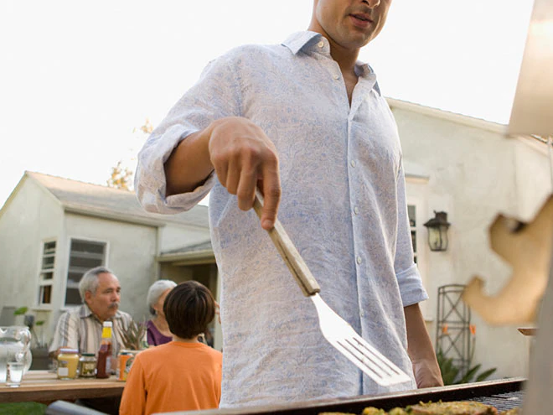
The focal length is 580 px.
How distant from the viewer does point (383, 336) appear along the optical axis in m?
1.57

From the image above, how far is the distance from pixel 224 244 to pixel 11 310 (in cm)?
1748

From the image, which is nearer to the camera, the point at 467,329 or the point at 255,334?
the point at 255,334

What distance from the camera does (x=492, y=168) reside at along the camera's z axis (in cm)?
1022

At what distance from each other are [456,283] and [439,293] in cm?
34

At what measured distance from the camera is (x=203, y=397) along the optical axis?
4.01 meters

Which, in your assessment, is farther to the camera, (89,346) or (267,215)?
(89,346)

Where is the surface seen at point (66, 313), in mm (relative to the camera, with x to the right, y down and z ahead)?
(-2293, 1161, 6464)

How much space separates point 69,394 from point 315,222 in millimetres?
3737

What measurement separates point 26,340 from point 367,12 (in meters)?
3.82

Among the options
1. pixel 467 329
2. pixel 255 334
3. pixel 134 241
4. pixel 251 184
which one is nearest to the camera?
pixel 251 184

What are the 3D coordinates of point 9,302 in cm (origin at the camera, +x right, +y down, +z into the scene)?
(-779, 276, 1729)

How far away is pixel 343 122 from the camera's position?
1.68 m

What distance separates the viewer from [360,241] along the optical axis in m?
1.58

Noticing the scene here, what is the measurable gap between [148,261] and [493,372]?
376 inches

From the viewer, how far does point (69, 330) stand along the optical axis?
6.40 meters

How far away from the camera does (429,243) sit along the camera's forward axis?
407 inches

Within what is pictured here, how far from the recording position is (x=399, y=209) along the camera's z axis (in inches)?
76.0

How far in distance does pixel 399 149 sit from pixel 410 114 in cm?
979

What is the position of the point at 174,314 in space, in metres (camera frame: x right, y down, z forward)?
(-0.73, 0.77, 4.22)

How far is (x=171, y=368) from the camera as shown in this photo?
3.92 meters

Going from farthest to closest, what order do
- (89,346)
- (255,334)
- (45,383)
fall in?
(89,346) > (45,383) > (255,334)

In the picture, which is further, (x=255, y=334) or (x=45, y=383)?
(x=45, y=383)
